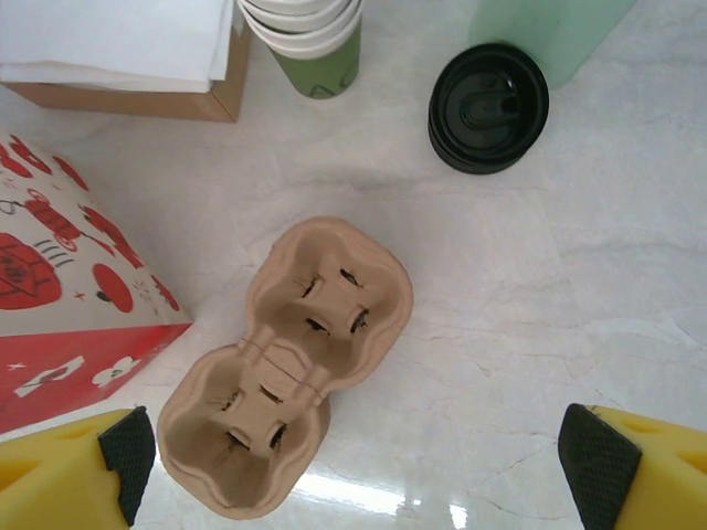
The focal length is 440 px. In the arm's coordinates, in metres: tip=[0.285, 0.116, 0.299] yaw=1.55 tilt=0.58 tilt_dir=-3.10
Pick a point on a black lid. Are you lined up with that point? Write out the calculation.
Black lid: at (489, 102)
Where the gripper would land: (367, 355)
Gap right in the picture ≈ 0.101 m
Gap up in the picture ≈ 0.195 m
Picture right, in the arm's axes = (cos(yaw), sin(yaw)) = (cos(1.55), sin(1.55)) = (0.021, 1.000)
Picture up, in the arm's axes = (-sin(yaw), cos(yaw)) = (-1.000, 0.021)
Move = gap right × picture right + gap up × picture up = 0.101 × (0.021, 1.000) + 0.195 × (-1.000, 0.021) = (-0.193, 0.105) m
Goal = tip + move = (0.285, 0.116) + (-0.193, 0.105) = (0.092, 0.221) m
Length of the move = √((-0.193)² + 0.105²) = 0.220 m
Lined up (within 0.02 m)? 0.220 ≥ 0.02, so no
